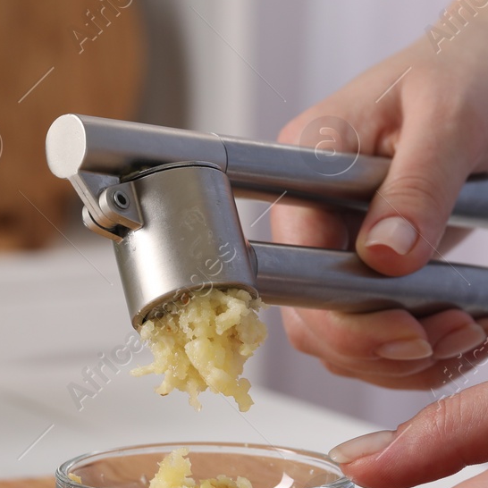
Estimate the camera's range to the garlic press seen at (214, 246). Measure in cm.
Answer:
Approximately 61.9 centimetres
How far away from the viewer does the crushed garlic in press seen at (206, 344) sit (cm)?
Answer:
Approximately 62.9 centimetres
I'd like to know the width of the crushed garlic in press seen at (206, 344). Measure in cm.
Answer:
Approximately 3.9 centimetres
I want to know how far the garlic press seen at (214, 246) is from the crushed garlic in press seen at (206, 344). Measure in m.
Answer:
Approximately 0.032 metres
